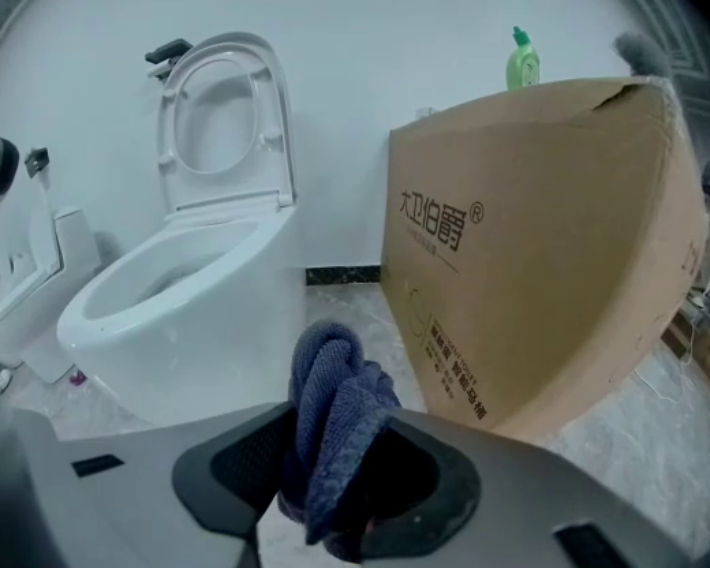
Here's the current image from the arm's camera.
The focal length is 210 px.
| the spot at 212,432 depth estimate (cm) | 5.5 |
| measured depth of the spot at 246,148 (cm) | 44.7 |
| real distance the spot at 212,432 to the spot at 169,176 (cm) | 65.4 |
